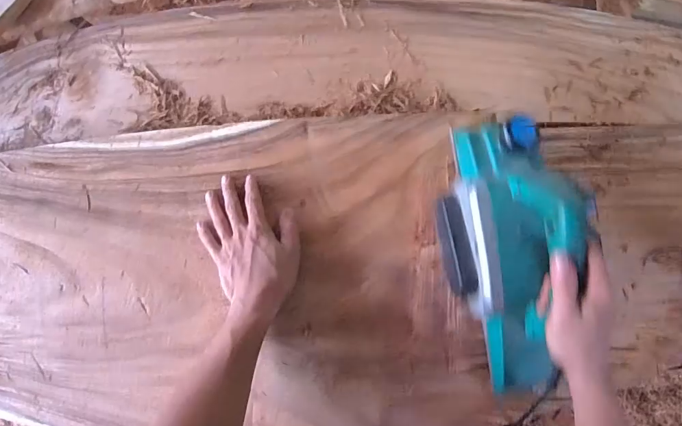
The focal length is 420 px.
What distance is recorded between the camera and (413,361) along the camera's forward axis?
1.570 ft

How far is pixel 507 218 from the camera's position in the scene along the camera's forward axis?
1.356ft

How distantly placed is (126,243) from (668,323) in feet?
2.683

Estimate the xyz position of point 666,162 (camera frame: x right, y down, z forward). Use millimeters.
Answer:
(568, -85, 576)

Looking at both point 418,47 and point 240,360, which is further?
point 418,47

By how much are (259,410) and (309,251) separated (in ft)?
0.687

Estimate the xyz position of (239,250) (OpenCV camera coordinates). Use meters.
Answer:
(-0.120, 0.044, 0.485)

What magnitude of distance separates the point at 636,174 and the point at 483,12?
0.390 meters

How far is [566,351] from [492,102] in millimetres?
410

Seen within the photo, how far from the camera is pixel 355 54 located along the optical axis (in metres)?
0.622

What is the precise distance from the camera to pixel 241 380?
416 millimetres

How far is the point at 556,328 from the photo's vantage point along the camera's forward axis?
33.0 cm

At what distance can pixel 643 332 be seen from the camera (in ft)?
1.639

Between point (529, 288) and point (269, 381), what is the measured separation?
0.321 meters

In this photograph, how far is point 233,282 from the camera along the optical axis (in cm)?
48.1

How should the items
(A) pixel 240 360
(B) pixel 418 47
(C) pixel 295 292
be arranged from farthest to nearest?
(B) pixel 418 47 → (C) pixel 295 292 → (A) pixel 240 360

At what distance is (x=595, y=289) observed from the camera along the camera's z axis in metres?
0.329

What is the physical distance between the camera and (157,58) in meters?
0.633

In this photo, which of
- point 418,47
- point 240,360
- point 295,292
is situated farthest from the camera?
point 418,47

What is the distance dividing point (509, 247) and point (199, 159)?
407 mm

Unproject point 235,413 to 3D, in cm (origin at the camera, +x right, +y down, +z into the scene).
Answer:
(-11.8, 20.5, 39.4)
